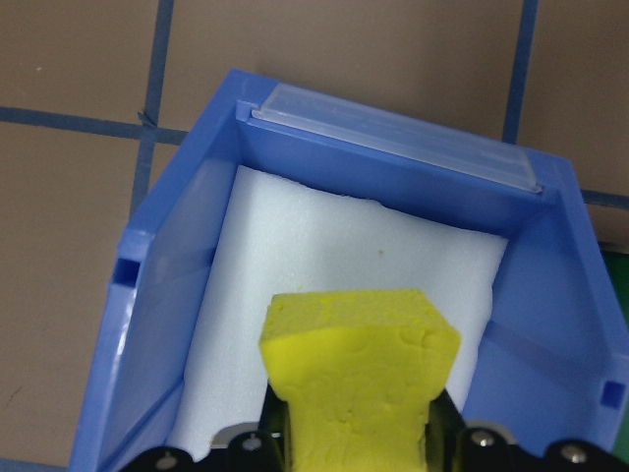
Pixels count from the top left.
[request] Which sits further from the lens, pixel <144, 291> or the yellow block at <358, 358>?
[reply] pixel <144, 291>
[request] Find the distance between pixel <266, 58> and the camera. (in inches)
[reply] 11.8 inches
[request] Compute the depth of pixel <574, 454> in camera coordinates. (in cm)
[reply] 10.3 centimetres
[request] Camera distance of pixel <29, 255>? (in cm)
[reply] 30.3 centimetres
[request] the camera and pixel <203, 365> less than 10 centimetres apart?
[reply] no
